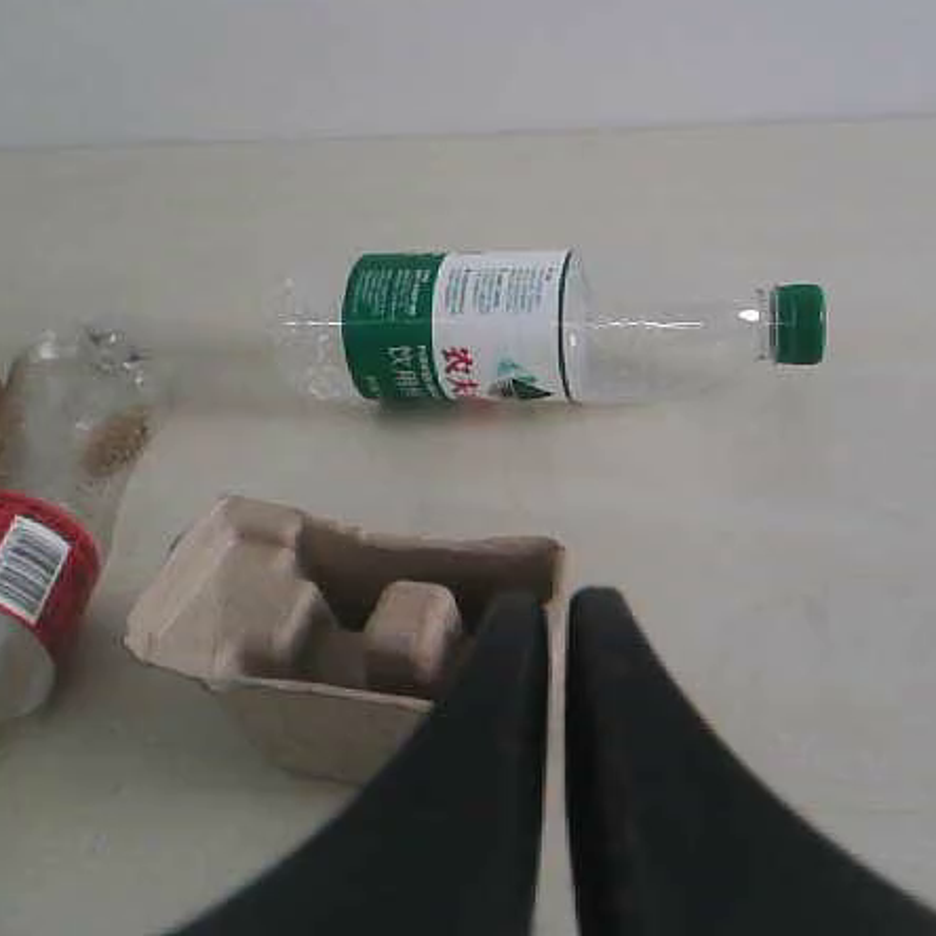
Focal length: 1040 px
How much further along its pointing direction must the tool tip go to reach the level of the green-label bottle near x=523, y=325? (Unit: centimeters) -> Around 29.0 centimeters forward.
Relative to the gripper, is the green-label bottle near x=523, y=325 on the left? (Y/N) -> Y
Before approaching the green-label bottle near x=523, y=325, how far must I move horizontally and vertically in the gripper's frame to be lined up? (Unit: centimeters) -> It's 1.1 centimeters left and 4.8 centimeters down.
